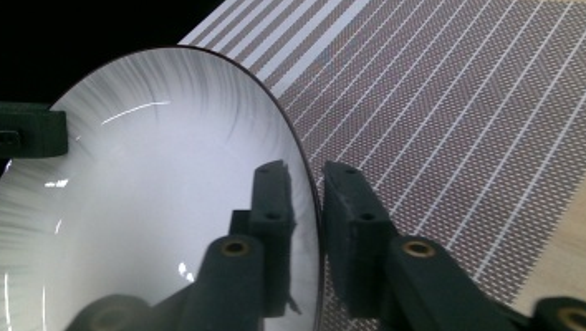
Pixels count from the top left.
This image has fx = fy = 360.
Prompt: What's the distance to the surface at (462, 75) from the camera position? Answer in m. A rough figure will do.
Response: It's 0.19 meters away.

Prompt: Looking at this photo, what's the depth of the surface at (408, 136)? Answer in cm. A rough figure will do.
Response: Maybe 18 centimeters.

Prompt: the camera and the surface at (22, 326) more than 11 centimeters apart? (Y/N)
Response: Y

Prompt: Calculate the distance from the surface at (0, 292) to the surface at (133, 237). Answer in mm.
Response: That's roughly 66 millimeters.

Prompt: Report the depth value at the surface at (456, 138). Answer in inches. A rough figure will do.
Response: It's 7 inches away.

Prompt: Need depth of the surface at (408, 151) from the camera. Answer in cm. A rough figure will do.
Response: Maybe 17 centimeters.

